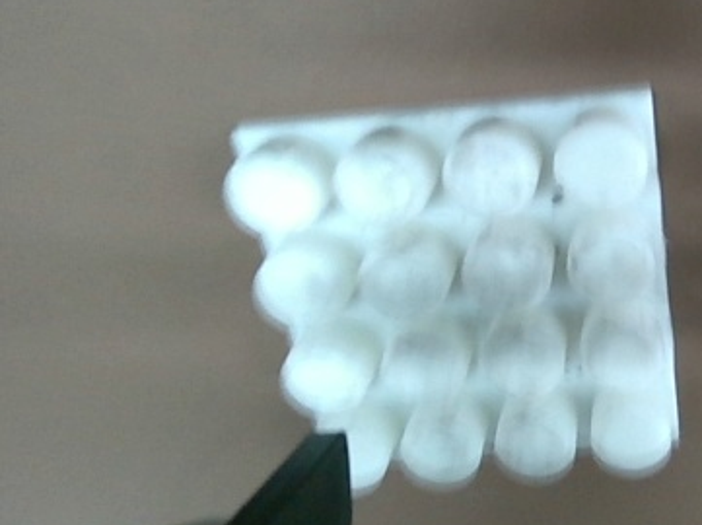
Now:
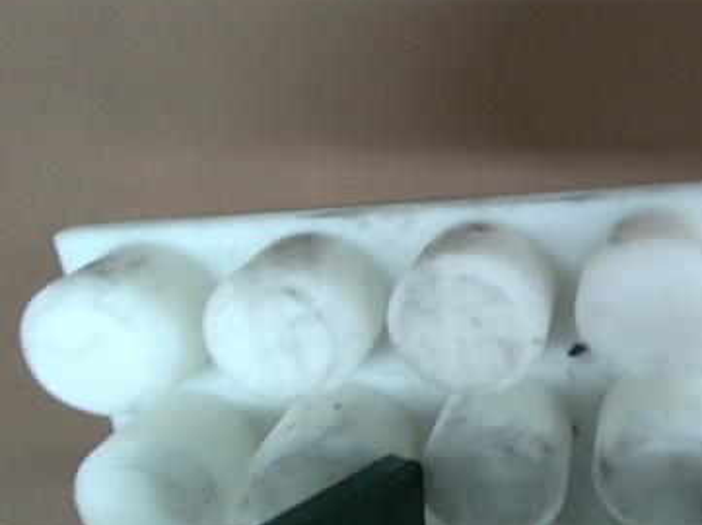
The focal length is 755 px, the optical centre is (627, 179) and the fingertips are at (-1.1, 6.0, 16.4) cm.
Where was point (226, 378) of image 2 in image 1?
[347, 213]
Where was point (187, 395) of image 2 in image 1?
[323, 225]
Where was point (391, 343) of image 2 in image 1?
[445, 187]
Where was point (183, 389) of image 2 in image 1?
[321, 222]
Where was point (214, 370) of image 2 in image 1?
[340, 208]
